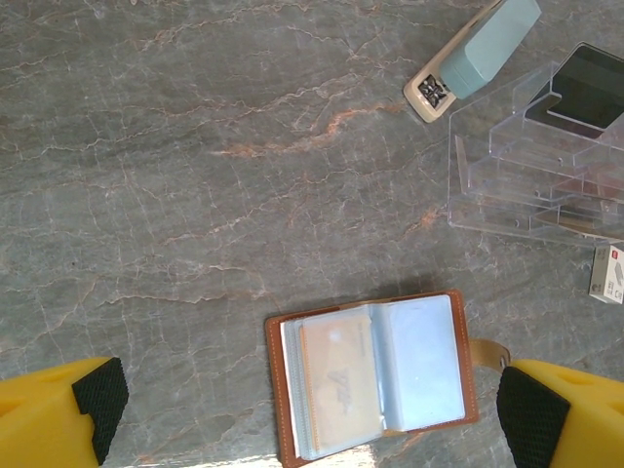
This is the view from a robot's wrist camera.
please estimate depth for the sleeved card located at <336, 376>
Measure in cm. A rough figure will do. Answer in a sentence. The sleeved card located at <336, 376> has a depth from the camera of 27 centimeters.
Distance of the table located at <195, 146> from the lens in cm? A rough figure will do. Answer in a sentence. The distance between the lens and the table located at <195, 146> is 26 centimeters.
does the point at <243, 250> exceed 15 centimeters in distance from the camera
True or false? true
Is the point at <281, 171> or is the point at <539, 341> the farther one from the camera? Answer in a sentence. Of the point at <281, 171> and the point at <539, 341>, the camera is farther from the point at <539, 341>.
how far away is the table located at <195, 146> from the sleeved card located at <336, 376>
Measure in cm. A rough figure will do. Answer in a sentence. The real-world distance between the sleeved card located at <336, 376> and the table located at <195, 146> is approximately 19 centimeters.
